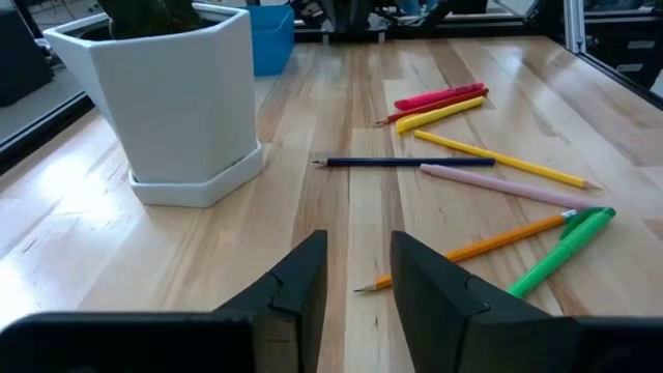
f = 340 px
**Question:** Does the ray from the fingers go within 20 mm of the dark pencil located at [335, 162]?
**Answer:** no

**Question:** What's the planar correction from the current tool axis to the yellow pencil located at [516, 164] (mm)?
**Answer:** right 163 mm; down 31 mm

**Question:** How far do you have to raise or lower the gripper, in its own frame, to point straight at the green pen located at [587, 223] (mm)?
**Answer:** down 53 mm

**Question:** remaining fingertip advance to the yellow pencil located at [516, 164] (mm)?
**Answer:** 212 mm

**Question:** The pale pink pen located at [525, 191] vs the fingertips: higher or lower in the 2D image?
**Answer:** higher

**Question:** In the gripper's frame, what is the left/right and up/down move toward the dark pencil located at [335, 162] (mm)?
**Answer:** left 10 mm; down 33 mm

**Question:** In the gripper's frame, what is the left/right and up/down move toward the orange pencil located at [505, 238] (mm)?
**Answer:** right 116 mm; down 63 mm

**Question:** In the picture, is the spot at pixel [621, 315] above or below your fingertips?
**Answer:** below

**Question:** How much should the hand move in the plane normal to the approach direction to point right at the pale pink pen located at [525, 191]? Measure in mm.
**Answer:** right 155 mm; down 44 mm

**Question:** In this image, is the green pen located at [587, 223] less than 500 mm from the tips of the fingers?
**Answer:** yes

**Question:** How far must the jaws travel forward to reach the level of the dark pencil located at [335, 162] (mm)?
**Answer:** 228 mm

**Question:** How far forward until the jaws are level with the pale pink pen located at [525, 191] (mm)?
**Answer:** 175 mm

